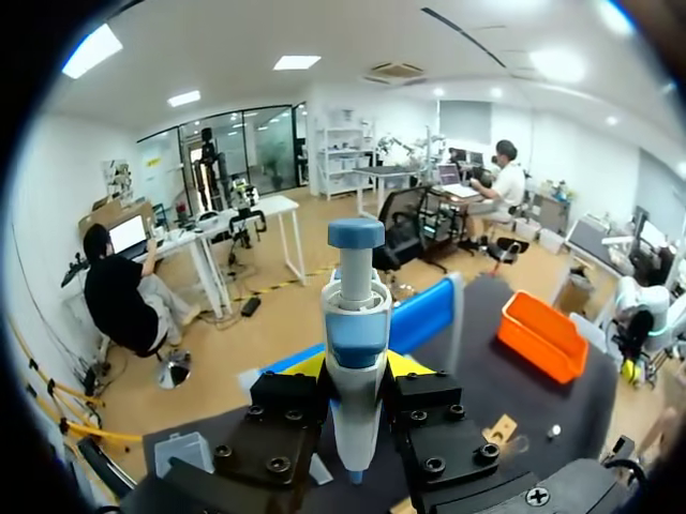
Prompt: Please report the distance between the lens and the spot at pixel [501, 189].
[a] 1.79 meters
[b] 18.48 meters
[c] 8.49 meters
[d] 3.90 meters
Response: a

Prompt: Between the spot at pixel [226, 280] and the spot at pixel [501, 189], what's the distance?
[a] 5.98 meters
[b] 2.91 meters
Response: b

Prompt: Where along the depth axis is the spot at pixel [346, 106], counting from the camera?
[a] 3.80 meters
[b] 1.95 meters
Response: a

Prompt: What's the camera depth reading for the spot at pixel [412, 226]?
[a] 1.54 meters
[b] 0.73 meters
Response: a

